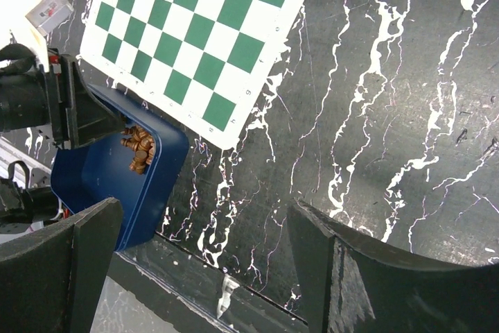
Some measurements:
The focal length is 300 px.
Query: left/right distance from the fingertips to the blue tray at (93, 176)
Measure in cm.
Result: 19.9 centimetres to the left
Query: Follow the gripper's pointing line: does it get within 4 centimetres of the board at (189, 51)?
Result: nope
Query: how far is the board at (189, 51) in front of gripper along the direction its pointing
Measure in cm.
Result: 28.1 centimetres
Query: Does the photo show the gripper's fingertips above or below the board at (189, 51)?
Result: below
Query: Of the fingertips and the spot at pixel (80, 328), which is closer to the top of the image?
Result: the fingertips
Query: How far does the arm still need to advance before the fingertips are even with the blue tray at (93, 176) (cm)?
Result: 23.7 centimetres
